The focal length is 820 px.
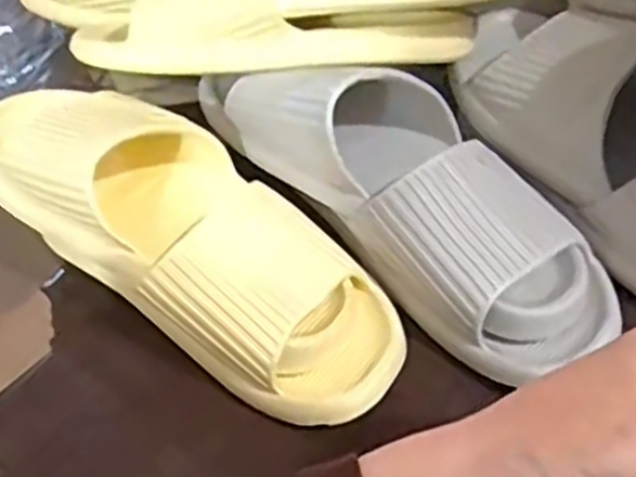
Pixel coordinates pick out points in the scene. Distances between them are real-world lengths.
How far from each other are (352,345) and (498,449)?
0.166 meters

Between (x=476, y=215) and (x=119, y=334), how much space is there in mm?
218

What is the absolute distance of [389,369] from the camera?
438 mm

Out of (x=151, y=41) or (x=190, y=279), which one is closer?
(x=190, y=279)

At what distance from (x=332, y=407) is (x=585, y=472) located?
7.08 inches

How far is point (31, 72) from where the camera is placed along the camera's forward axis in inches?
25.43

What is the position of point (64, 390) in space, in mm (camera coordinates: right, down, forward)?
(-143, 86, 466)

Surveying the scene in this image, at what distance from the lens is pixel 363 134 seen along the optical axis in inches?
20.84

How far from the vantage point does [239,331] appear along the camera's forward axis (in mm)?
428

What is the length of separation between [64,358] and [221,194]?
13.1cm

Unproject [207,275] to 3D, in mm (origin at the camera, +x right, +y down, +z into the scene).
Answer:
(-59, 20, 439)

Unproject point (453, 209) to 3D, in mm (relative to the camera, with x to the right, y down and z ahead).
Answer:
(75, -16, 453)

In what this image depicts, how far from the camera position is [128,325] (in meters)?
0.487

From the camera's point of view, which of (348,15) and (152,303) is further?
(348,15)

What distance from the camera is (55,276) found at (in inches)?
20.33

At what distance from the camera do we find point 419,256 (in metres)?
0.452

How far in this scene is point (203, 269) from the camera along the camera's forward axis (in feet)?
1.447

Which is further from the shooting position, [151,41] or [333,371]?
[151,41]

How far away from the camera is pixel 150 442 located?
1.577 ft

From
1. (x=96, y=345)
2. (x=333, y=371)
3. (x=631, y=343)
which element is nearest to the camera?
(x=631, y=343)

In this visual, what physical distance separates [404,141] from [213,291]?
175 millimetres

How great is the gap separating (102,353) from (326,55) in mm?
225

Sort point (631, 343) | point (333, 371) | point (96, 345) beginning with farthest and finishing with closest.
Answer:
1. point (96, 345)
2. point (333, 371)
3. point (631, 343)
